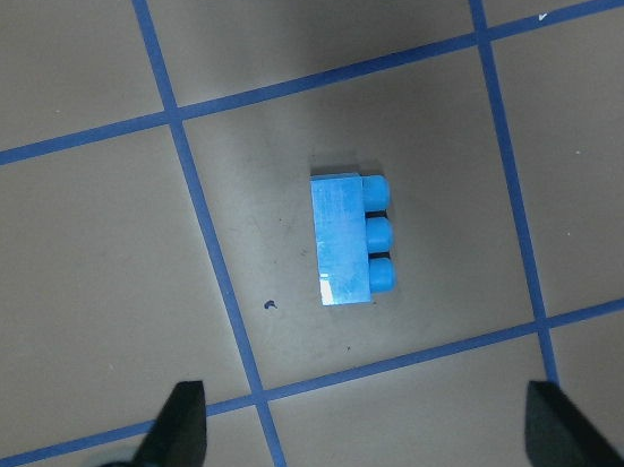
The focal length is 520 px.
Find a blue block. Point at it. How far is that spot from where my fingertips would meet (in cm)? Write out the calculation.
Where the fingertips would meet: pixel (368, 389), depth: about 16.0 cm
Blue block: pixel (343, 197), depth: about 37.0 cm
Forward = object depth - fingertip depth = 37.0 - 16.0 = 21.0 cm
Right of the fingertips: about -0.2 cm
Down from the fingertips: about -6.0 cm
Straight-line distance = sqrt(forward^2 + right^2 + down^2) = sqrt(21.0^2 + (-0.2)^2 + (-6.0)^2) = 21.8 cm
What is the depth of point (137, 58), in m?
0.38
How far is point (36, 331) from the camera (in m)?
0.41
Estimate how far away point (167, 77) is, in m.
0.39
